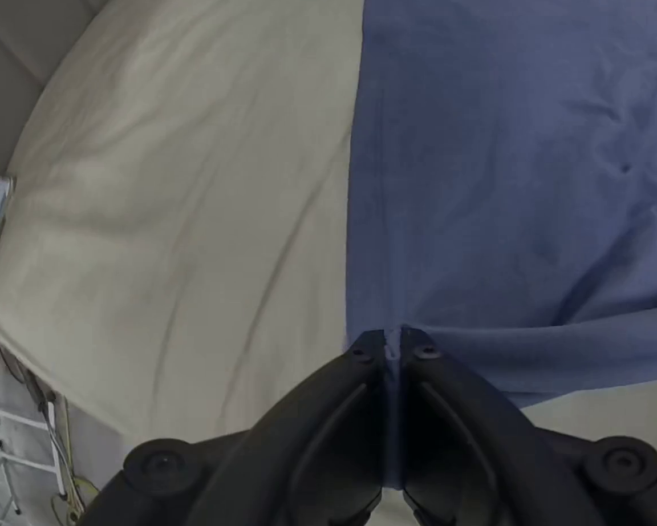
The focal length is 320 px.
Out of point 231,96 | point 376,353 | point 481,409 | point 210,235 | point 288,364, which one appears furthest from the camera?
point 231,96

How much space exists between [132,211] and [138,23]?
0.288 metres

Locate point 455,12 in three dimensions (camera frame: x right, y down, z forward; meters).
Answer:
(0.098, -0.204, 0.195)

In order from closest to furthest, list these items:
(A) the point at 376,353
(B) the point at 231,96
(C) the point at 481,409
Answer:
(C) the point at 481,409 → (A) the point at 376,353 → (B) the point at 231,96

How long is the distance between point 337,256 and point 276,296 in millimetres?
40

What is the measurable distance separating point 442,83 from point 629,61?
0.173 metres

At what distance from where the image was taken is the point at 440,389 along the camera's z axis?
0.077 m

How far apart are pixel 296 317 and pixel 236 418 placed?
68mm

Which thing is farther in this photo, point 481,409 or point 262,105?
point 262,105

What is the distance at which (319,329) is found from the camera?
16.8 centimetres

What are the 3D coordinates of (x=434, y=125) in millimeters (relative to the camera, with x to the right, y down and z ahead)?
(64, -84, 179)

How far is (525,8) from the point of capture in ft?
0.584

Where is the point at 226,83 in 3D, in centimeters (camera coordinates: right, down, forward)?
(-8.8, -13.9, 22.8)

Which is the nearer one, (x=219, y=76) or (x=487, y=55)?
(x=487, y=55)

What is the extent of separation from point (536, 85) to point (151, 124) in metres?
0.303

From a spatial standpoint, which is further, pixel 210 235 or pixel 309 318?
pixel 210 235

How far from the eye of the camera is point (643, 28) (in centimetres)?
14.1

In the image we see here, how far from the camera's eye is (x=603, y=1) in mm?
157

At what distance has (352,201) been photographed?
18.3 cm

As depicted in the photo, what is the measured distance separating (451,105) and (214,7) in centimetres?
28.2

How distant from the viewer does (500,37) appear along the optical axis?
179 millimetres

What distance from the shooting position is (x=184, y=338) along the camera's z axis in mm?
184

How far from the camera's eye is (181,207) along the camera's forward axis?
206 mm
